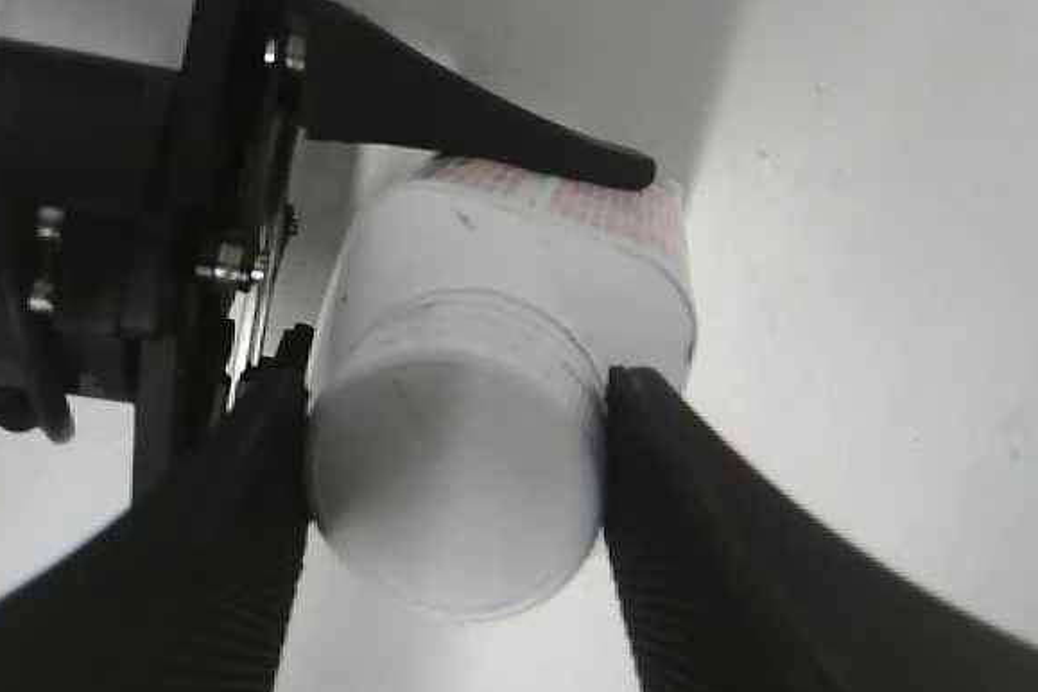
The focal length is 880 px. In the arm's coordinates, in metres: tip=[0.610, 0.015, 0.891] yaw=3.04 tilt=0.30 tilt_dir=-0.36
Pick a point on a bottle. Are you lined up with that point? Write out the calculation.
Bottle: pixel (493, 284)
Where the gripper would land: (459, 434)
Error right in the picture ≈ 0.000 m
Error up in the picture ≈ 0.014 m
Picture right, in the arm's axes = (cos(yaw), sin(yaw)) = (cos(3.04), sin(3.04)) = (-0.995, 0.101)
Picture up, in the arm's axes = (-sin(yaw), cos(yaw)) = (-0.101, -0.995)
Move = error right * picture right + error up * picture up = 0.000 * (-0.995, 0.101) + 0.014 * (-0.101, -0.995) = (-0.001, -0.014) m
Goal = tip + move = (0.610, 0.015) + (-0.001, -0.014) = (0.609, 0.001) m
Distance to move = sqrt((-0.001)^2 + (-0.014)^2) = 0.014 m
Lined up (within 0.02 m)? 0.014 < 0.02, so yes
